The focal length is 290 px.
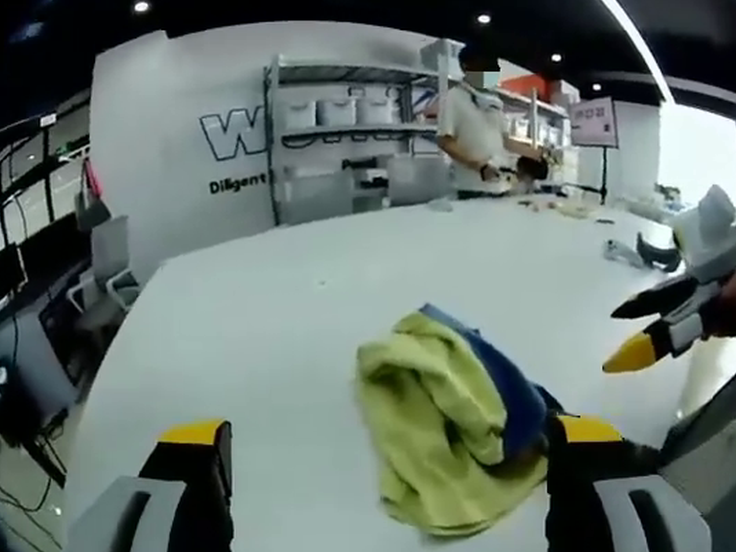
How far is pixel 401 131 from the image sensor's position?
8.747 ft

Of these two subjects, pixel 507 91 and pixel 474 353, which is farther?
pixel 507 91

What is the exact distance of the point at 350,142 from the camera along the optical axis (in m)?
2.77

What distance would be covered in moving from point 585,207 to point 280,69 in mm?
2283

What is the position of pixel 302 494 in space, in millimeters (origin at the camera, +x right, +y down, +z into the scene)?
(-59, 180, 189)

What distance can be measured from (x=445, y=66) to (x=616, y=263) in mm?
2534

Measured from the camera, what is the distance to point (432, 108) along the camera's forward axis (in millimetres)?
2699

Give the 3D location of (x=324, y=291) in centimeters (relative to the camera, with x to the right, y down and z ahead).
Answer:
(-8.2, 2.8, 54.7)

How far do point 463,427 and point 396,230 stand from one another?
752mm

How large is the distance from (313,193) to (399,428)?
6.513 ft

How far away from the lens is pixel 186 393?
30.5 cm

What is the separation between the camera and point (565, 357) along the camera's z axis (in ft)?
1.00

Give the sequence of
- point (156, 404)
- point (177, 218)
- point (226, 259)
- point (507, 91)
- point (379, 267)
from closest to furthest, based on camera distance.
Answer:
point (156, 404) < point (379, 267) < point (226, 259) < point (177, 218) < point (507, 91)

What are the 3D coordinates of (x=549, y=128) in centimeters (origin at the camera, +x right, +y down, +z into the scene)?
(248.7, -213.8, 315.7)

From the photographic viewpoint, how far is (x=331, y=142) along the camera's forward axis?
8.798ft

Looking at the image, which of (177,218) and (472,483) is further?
(177,218)

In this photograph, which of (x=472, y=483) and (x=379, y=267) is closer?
(x=472, y=483)

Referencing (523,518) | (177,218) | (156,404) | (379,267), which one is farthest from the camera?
(177,218)

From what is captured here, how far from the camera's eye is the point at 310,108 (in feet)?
6.40

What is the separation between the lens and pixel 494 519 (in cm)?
14.6

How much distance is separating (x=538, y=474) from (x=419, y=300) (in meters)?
0.34

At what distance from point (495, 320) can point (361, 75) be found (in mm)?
2732

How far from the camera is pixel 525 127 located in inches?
118.91
